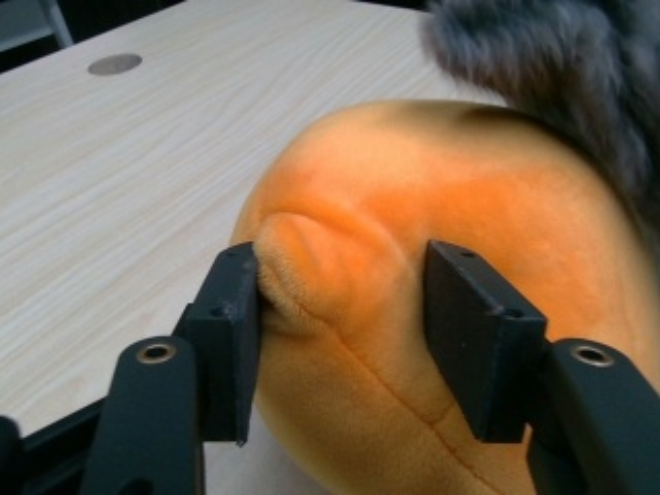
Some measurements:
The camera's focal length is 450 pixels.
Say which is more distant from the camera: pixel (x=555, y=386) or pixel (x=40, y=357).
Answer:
pixel (x=40, y=357)
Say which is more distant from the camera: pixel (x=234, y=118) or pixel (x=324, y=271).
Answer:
pixel (x=234, y=118)
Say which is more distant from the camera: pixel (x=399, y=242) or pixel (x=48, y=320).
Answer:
pixel (x=48, y=320)
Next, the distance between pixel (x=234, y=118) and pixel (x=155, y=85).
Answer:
9.7 cm
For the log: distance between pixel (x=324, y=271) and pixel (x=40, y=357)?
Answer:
16.2 cm
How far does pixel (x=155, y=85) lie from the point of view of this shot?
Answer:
36.6 cm
